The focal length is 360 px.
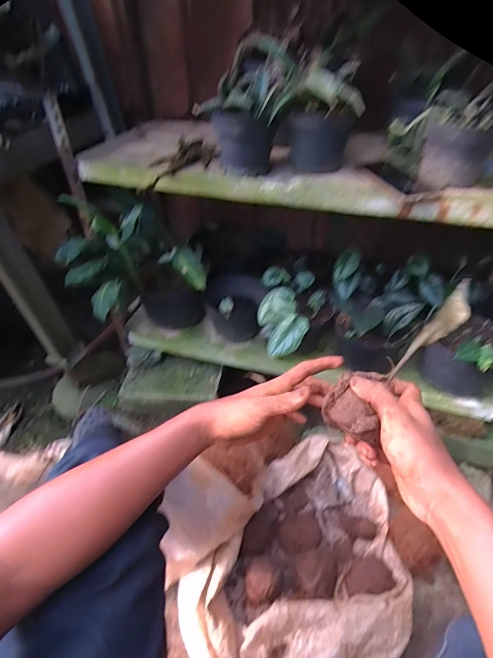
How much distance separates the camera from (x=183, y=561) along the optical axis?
65.5cm

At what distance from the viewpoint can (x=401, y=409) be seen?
0.326m

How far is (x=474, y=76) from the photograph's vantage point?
65.3cm

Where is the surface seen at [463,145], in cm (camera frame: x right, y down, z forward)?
(33.0, -27.9, 54.3)

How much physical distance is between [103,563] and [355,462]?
0.587 metres

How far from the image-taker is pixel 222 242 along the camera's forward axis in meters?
1.269

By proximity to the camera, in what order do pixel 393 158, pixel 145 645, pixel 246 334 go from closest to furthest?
pixel 145 645
pixel 393 158
pixel 246 334

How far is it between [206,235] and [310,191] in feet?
1.724

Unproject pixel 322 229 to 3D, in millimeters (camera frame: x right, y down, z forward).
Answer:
(241, -313, 1129)

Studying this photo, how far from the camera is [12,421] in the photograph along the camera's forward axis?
105.2 centimetres

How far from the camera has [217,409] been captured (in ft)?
1.277

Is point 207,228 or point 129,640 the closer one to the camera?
point 129,640

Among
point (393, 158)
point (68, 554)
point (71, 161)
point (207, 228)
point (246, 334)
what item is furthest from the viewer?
point (207, 228)

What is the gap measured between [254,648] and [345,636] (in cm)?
14.3

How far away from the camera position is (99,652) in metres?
0.326

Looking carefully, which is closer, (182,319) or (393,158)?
(393,158)

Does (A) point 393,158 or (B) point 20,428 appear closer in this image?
(A) point 393,158

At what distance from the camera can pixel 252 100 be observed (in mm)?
572

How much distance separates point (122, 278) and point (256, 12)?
75.3 centimetres

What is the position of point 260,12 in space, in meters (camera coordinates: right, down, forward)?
(0.036, -0.798, 0.902)

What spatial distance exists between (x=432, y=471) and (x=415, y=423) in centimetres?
4.4

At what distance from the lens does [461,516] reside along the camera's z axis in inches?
10.76

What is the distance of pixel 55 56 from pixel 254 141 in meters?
0.375
